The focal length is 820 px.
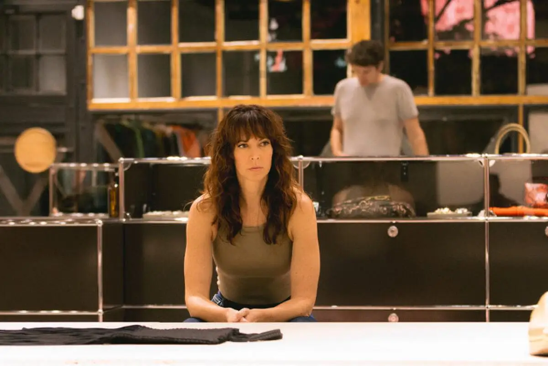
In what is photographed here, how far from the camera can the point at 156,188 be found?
15.2 feet

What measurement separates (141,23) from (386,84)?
8.19 ft

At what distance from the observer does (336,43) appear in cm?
638

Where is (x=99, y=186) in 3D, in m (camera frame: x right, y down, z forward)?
(-1.34, 0.03, 6.29)

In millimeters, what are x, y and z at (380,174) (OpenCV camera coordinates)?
(573, -47, 4402)

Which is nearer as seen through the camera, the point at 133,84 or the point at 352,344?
the point at 352,344

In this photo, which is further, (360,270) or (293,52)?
(293,52)

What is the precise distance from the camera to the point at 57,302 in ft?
14.5

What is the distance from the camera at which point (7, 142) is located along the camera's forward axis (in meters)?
6.89

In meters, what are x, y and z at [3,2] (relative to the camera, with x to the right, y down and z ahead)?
(-2.25, -1.49, 6.81)

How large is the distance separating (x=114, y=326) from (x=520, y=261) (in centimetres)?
280

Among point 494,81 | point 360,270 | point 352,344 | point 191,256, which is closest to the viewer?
point 352,344

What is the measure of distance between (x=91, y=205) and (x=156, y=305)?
168cm

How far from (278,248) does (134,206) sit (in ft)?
6.28

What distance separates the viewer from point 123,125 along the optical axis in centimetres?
670

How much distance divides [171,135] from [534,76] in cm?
289

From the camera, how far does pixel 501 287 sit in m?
4.33

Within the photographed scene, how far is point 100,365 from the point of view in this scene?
1641mm

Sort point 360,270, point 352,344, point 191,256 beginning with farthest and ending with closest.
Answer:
point 360,270, point 191,256, point 352,344

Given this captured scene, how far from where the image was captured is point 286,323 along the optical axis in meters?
2.12

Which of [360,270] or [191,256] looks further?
[360,270]

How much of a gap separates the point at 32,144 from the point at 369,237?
3.65m

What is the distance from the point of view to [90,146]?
22.2 ft
